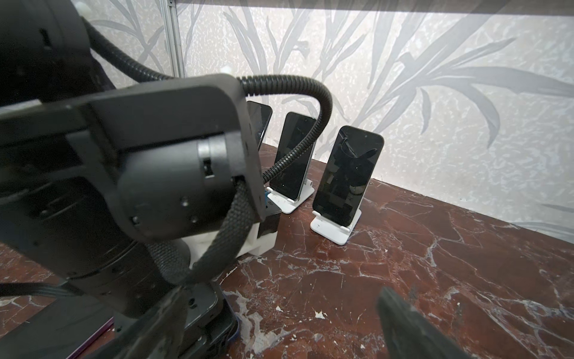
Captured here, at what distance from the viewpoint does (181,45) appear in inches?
29.19

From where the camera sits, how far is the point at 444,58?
0.424m

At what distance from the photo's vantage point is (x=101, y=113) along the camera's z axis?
7.2 cm

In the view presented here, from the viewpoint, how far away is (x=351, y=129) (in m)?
0.326

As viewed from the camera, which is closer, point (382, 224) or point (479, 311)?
point (479, 311)

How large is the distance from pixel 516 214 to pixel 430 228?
0.813 feet

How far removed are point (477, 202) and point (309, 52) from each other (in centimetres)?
54.6

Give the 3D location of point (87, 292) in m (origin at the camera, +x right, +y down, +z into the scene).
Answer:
(-0.107, 0.058, 0.112)

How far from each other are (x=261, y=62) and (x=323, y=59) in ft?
0.642

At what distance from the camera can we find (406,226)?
39.6 centimetres

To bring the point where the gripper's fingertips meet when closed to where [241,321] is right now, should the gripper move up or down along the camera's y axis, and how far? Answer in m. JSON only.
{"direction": "down", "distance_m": 0.100}

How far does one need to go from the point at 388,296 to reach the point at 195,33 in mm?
871

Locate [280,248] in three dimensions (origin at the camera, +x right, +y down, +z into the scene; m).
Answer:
(-0.001, 0.101, 0.322)

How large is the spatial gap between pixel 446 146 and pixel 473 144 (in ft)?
0.158

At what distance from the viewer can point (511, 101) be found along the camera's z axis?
15.75 inches

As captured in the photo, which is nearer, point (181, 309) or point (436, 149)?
point (181, 309)

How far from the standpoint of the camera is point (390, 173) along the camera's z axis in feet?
1.831

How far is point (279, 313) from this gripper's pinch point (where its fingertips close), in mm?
178

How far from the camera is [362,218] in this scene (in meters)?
0.404

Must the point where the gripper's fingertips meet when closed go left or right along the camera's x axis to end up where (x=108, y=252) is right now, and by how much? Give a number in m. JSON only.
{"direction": "left", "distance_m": 0.090}

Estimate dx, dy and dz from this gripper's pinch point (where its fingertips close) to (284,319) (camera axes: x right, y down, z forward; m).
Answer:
(0.004, 0.102, 0.144)

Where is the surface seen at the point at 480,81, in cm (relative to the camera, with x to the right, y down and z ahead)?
(40.8, -18.9, 41.1)

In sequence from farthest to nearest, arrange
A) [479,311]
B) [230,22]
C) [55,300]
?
1. [230,22]
2. [479,311]
3. [55,300]

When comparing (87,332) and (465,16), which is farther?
(465,16)

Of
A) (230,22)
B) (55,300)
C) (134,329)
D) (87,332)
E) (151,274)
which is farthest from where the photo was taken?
(230,22)

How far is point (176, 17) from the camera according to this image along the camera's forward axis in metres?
0.700

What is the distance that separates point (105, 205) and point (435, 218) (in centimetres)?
53.2
